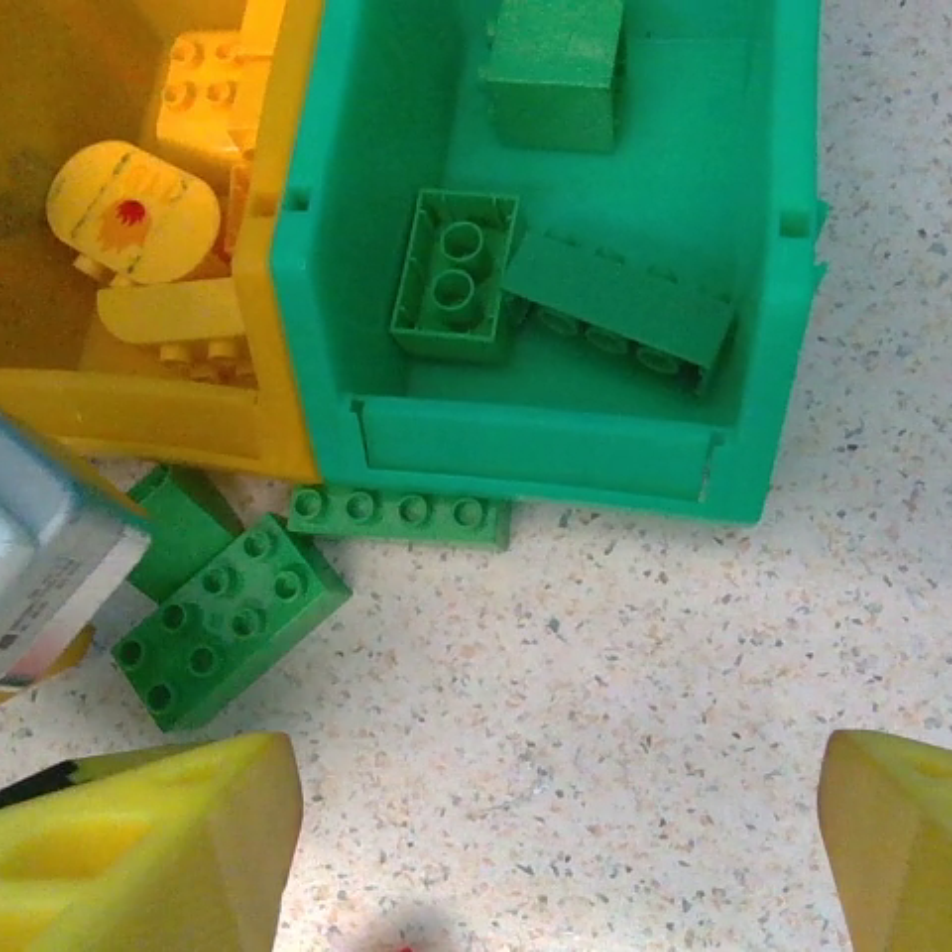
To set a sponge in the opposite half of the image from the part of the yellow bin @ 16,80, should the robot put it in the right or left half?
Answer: right
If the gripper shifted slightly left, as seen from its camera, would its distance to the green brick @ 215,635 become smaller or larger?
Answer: smaller
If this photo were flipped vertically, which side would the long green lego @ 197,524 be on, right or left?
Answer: left
